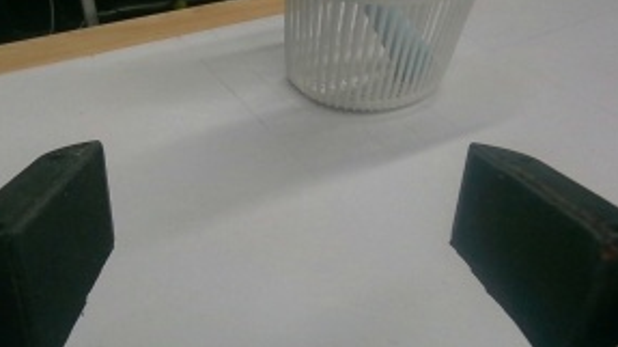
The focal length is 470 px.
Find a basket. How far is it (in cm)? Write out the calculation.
Position in the image: (380, 33)
Edge pixels: (285, 26), (464, 26)
Span in pixels = 464 - 285 = 179 px
Actual span ~ 12.3 cm
Depth = focal length * actual span / span in pixels = 470 * 12.3 / 179 = 32.3 cm
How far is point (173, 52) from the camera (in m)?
0.404
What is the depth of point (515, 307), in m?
0.088
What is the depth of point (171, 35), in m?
0.468
